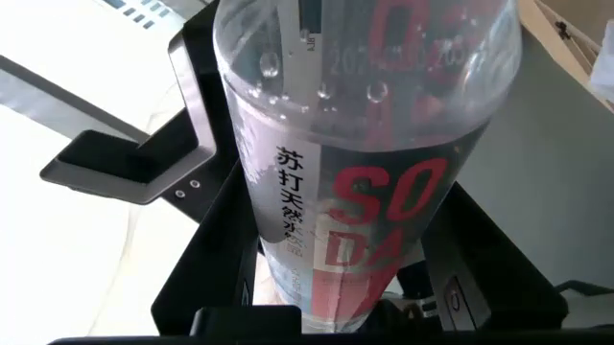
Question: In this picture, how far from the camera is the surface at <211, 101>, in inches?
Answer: Somewhere near 5.5 inches.

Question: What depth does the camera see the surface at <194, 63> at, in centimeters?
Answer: I'd estimate 12.8 centimeters.

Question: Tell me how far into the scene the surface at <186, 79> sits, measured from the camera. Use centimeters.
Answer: It's about 13.3 centimeters away.

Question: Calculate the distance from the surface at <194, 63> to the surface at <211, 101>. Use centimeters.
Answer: About 1.8 centimeters, straight-line.

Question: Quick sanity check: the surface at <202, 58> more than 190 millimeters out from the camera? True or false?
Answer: False

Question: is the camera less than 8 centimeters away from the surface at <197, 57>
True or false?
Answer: False

